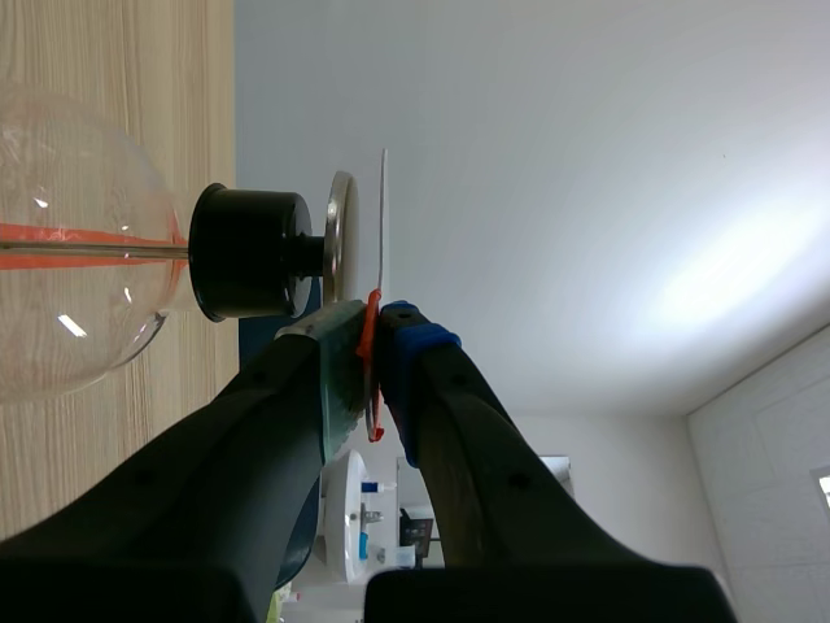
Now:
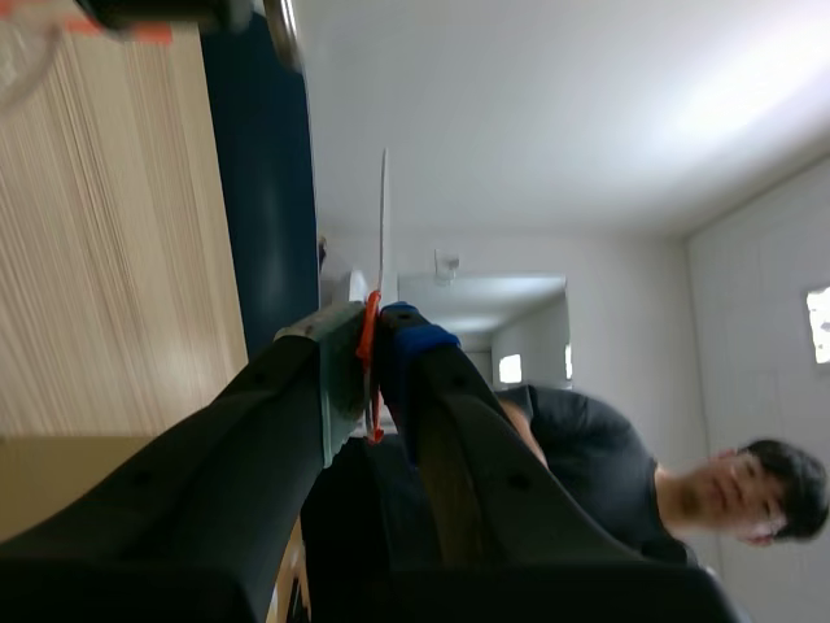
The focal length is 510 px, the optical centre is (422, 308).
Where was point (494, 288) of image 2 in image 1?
hidden
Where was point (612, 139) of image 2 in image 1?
[600, 325]
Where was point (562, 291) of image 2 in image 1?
[566, 472]
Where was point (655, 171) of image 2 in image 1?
[644, 354]
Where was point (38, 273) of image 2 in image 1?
[80, 473]
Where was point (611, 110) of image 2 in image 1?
[596, 301]
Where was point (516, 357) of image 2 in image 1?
hidden
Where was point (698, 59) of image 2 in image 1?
[667, 258]
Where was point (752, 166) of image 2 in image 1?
[736, 349]
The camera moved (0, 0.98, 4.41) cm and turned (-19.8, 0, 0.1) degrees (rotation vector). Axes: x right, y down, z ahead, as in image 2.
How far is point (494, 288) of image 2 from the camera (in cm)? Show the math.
Same point in image 1: hidden, so can't triangulate
Depth by eye ≈ 293.0 cm
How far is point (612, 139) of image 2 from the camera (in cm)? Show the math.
Same point in image 1: (600, 325)
Lens distortion: small
Without the rotation = (600, 325) rotated by (19.8, 0, -0.1) degrees = (609, 143)
Shift in y = 143 - 139 = 4 px, too small to triangulate
Depth by eye ≈ 184.9 cm
